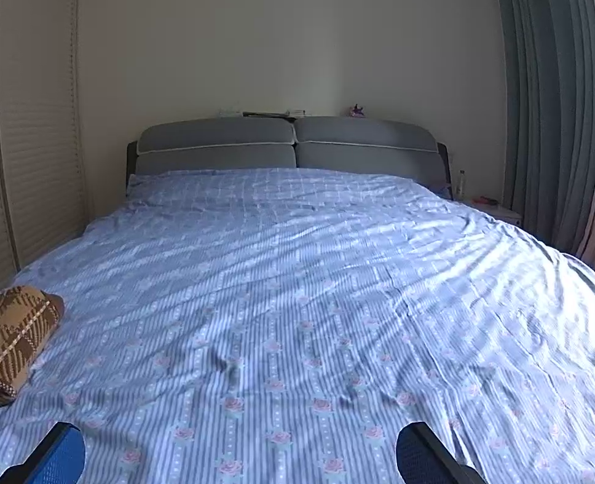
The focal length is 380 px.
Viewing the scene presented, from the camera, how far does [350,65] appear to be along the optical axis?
231.8cm

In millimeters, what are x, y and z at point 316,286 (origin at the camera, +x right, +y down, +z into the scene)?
(36, 84, 719)

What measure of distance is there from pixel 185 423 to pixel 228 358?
0.13 m

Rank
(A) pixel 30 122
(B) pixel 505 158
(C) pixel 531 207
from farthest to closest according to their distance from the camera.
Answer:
1. (B) pixel 505 158
2. (C) pixel 531 207
3. (A) pixel 30 122

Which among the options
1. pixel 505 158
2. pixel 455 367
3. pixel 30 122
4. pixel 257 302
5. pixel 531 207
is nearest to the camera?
pixel 455 367

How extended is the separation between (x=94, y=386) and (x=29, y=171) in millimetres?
1762

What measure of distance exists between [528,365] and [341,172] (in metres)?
1.61

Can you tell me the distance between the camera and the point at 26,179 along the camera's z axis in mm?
1613

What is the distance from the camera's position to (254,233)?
3.568 feet

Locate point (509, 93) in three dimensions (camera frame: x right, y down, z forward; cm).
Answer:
(153.5, -113.2, 228.6)

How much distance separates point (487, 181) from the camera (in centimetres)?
253.3

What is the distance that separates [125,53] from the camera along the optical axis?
7.155ft

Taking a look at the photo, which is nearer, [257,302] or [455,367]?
[455,367]

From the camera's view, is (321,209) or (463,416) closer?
(463,416)

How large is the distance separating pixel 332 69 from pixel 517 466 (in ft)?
7.94

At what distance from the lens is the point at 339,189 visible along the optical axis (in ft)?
5.62

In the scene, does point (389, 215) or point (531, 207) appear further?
point (531, 207)

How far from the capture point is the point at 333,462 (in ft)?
1.11

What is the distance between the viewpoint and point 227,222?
1.23 metres

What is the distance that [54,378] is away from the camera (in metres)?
0.42

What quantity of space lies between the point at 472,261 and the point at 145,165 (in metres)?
1.81

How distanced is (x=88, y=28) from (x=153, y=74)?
66.8 centimetres

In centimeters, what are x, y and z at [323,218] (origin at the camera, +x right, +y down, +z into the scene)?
(8.6, -7.7, 124.5)
